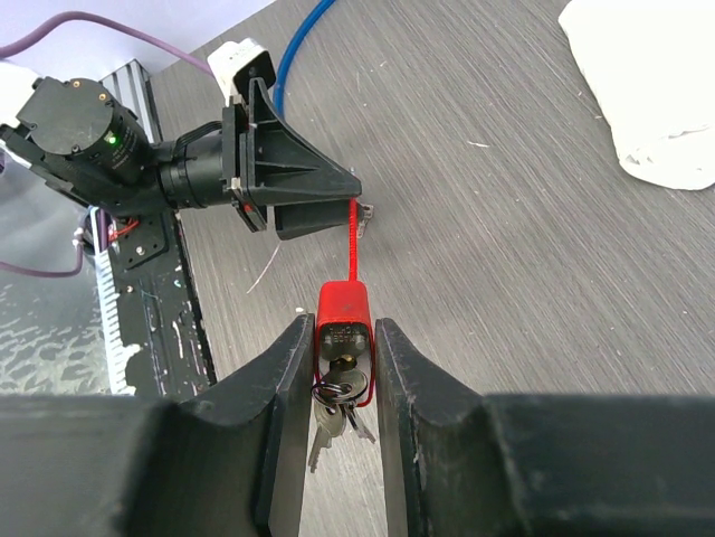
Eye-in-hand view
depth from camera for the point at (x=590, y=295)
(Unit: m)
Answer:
around 0.396 meters
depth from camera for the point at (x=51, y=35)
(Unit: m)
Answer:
around 0.682 meters
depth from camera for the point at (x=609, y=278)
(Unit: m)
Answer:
around 0.396 meters
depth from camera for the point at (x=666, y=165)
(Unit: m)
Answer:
around 0.400 meters
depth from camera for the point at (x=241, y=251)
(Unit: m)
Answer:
around 0.538 meters
